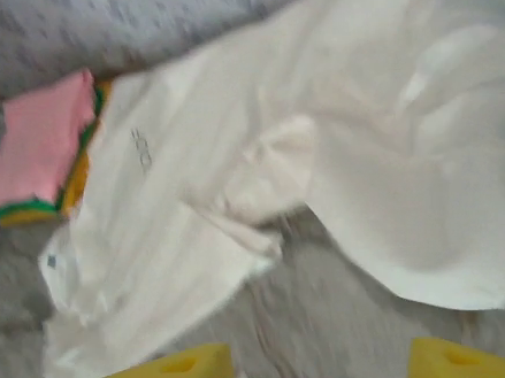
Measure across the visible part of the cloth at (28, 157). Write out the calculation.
Physical size ≈ 20.2 cm
Edge pixels: (7, 204), (65, 77)
Apparent size = sqrt((65 - 7)^2 + (204 - 77)^2) = 140 px
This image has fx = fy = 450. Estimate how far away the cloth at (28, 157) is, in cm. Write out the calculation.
Distance from the camera = focal length * physical size / apparent size = 450 * 20.2 / 140 = 64.9 cm
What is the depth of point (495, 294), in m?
0.300
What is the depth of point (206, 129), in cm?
54.8
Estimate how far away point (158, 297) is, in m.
0.471
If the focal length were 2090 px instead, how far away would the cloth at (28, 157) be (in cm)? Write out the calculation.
Distance from the camera = focal length * physical size / apparent size = 2090 * 20.2 / 140 = 301.6 cm
